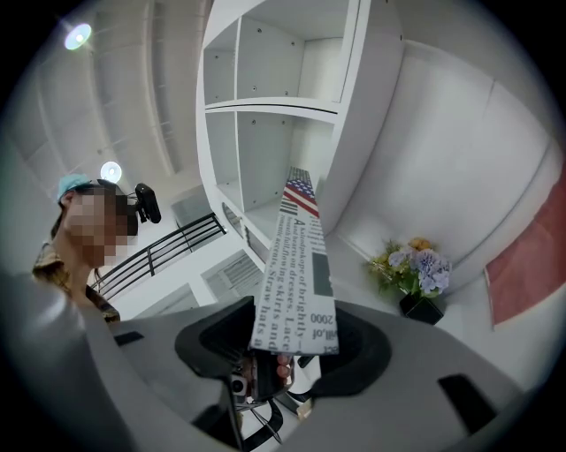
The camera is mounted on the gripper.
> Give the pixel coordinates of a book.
(296,283)
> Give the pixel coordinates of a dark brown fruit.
There isn't a dark brown fruit in this view.
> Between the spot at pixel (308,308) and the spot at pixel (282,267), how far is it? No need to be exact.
Approximately 0.03 m
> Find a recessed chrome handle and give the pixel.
I can't find the recessed chrome handle in this picture.
